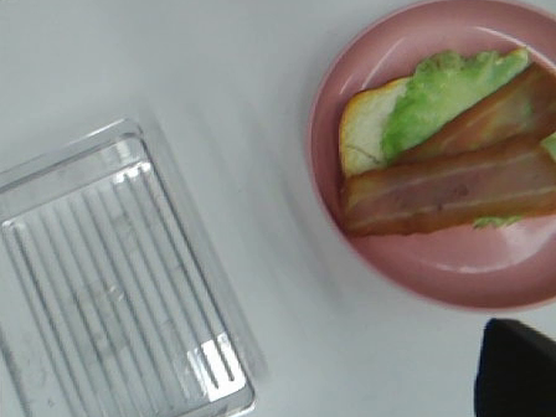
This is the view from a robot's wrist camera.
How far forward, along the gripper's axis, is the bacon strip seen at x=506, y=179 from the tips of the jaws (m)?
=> Approximately 0.254 metres.
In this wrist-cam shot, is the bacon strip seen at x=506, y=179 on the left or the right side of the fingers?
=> Right, that's it.
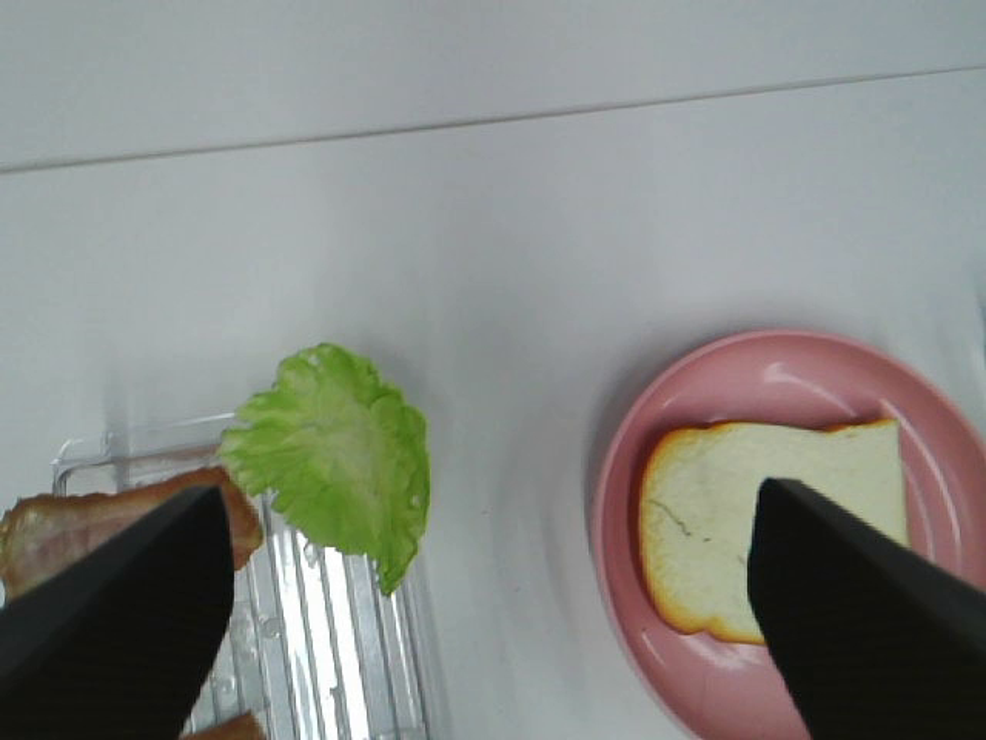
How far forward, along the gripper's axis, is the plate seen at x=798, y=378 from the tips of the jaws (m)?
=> Approximately 0.254 metres.
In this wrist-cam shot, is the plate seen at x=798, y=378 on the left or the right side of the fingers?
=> Right, that's it.
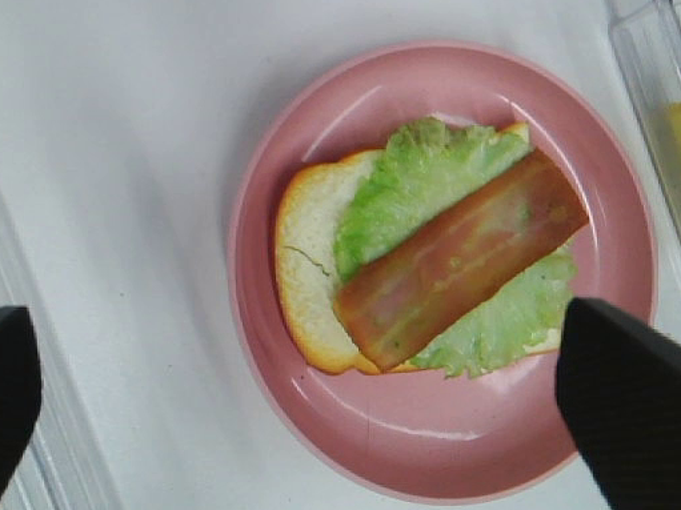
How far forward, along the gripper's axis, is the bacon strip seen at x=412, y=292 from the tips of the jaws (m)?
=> Approximately 0.154 metres.
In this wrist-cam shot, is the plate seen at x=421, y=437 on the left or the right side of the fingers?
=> Right, that's it.
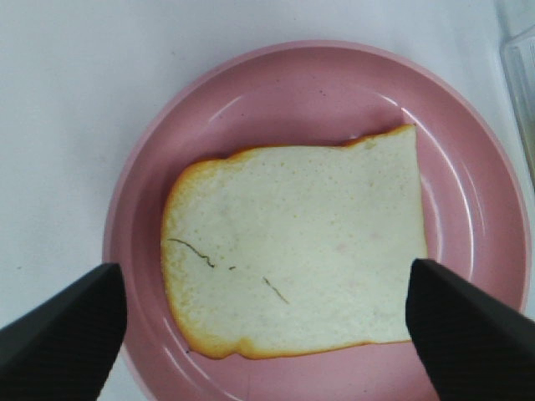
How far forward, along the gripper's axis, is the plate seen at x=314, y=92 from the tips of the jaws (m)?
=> Approximately 0.113 metres.
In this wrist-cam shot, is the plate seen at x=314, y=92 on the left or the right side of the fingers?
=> Right, that's it.
